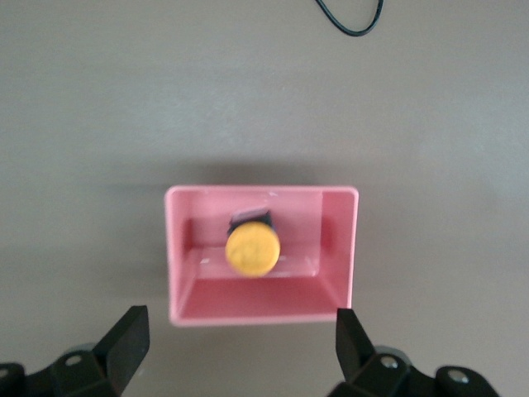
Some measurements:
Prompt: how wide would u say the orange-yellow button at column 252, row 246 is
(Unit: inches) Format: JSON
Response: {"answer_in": 1.5}

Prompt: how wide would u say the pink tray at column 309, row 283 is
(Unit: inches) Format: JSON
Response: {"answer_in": 5.7}

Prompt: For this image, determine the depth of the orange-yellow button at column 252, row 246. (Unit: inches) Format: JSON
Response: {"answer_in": 9.2}

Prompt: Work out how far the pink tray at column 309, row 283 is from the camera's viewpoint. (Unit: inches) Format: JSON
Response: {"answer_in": 12.3}

